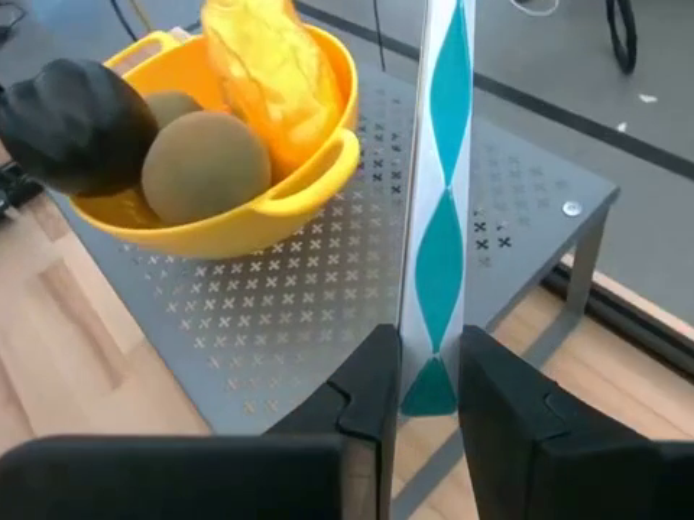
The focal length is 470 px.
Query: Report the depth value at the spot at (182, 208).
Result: It's about 20.1 centimeters away.
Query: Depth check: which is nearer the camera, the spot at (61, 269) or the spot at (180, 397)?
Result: The spot at (180, 397) is nearer the lens.
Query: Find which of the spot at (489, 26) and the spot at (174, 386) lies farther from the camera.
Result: The spot at (489, 26) is further.
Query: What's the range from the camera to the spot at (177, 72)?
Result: Maybe 28.8 centimeters.
